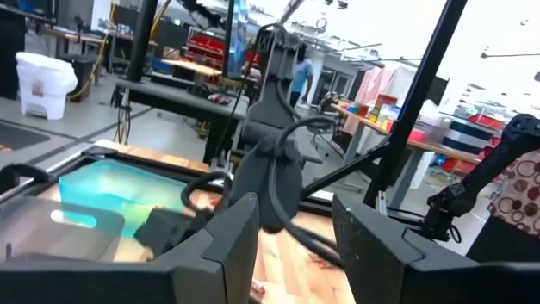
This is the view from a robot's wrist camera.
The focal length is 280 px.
**Question:** Depth of pixel (369,292) from the viewer? Report lengths in centimetres.
**Answer:** Somewhere near 7 centimeters.

**Question:** Which is the far one, pixel (178,127) or pixel (429,58)?
**Answer:** That would be pixel (178,127).

**Question:** How far back from the lens is pixel (54,135)? Report lengths in centimetres.
**Answer:** Approximately 268 centimeters.

**Question:** what is distance of pixel (80,76) to the camera
Report lengths in centimetres.
**Answer:** 361 centimeters, roughly.

**Question:** How far does pixel (80,76) sit from pixel (369,292)? Report lengths in centimetres.
**Answer:** roughly 445 centimeters

**Question:** What's the camera's distance to pixel (496,231)? Report lengths in centimetres.
**Answer:** Depth: 213 centimeters.

**Question:** From the camera, how far is pixel (487,33)? Report lengths in centimetres.
**Answer:** I'd say 377 centimeters.

